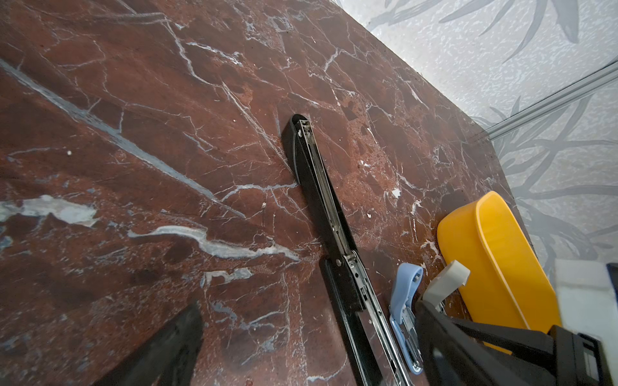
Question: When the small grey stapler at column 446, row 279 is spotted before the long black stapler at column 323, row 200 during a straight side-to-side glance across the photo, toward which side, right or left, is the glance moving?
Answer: left

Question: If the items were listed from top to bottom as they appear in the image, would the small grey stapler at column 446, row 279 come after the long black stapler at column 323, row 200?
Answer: yes

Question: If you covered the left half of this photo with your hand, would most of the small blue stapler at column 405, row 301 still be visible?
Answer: yes

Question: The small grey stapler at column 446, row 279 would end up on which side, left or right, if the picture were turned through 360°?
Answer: right

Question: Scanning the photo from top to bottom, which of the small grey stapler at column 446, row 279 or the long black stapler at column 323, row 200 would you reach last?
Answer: the small grey stapler

